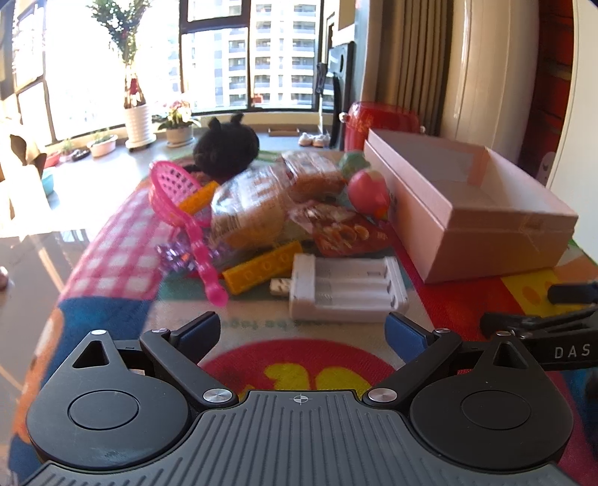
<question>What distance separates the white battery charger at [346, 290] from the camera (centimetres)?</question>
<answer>17.8 cm</answer>
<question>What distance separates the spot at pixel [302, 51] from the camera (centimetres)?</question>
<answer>226.8 cm</answer>
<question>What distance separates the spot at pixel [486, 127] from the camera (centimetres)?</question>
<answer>71.3 cm</answer>
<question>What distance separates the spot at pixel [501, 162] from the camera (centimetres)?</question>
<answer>30.1 cm</answer>
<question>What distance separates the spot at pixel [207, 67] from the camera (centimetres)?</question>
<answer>227.0 cm</answer>
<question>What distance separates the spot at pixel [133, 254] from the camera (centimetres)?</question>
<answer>21.6 cm</answer>
